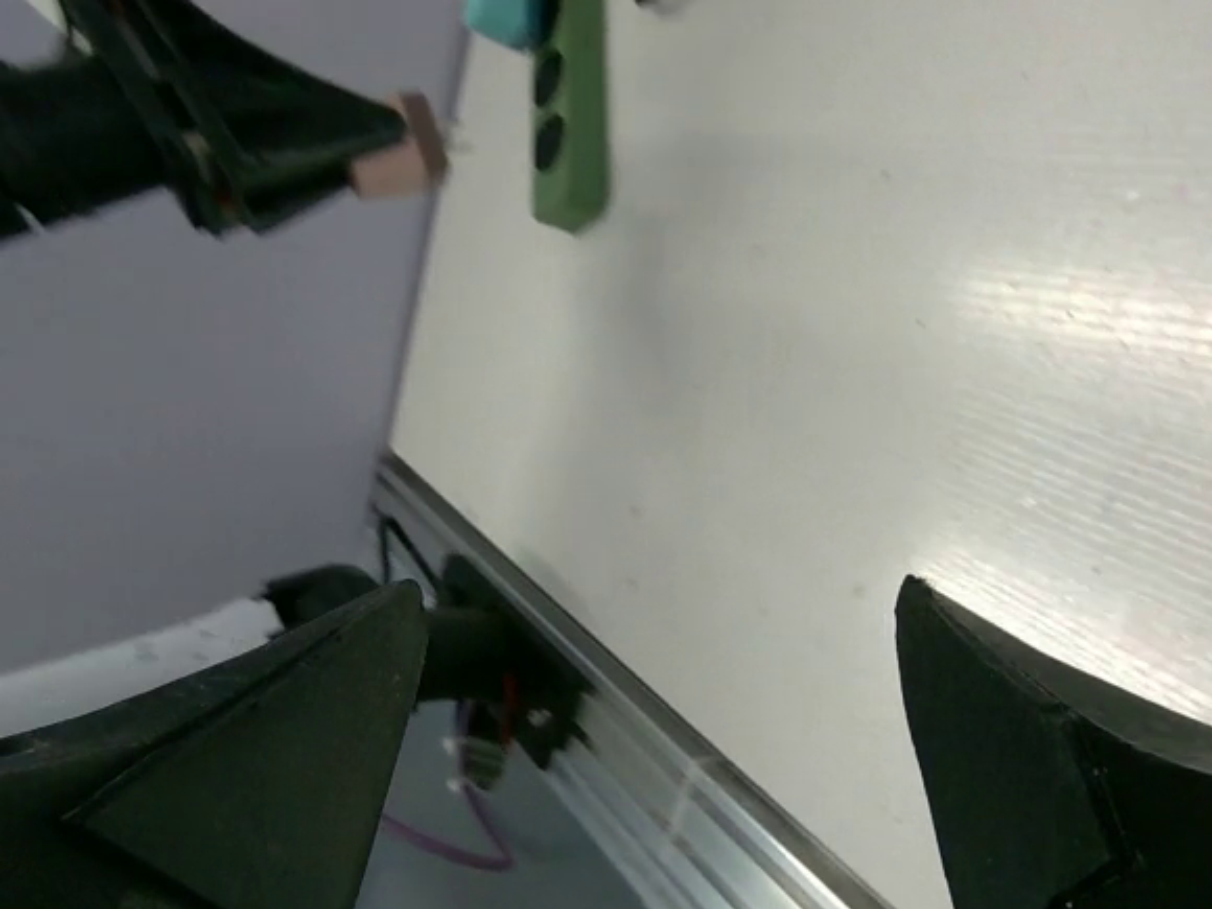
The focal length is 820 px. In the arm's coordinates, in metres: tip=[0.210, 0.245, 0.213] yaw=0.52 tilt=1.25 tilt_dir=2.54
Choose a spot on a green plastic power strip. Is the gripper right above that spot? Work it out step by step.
Green plastic power strip: at (573, 168)
Spot straight below the gripper: (1137, 611)
Gap right in the image ≈ -0.287 m
Gap up in the image ≈ 0.269 m
Image right, in the arm's axes = (cos(yaw), sin(yaw)) = (cos(0.52), sin(0.52)) = (0.868, 0.497)
Image up, in the arm's axes = (-sin(yaw), cos(yaw)) = (-0.497, 0.868)
Move = gap right × image right + gap up × image up = -0.287 × (0.868, 0.497) + 0.269 × (-0.497, 0.868) = (-0.383, 0.091) m
Goal = tip + move = (0.210, 0.245) + (-0.383, 0.091) = (-0.173, 0.336) m
Length of the move = √((-0.383)² + 0.091²) = 0.394 m
Lined up (within 0.02 m)? 0.394 ≥ 0.02, so no
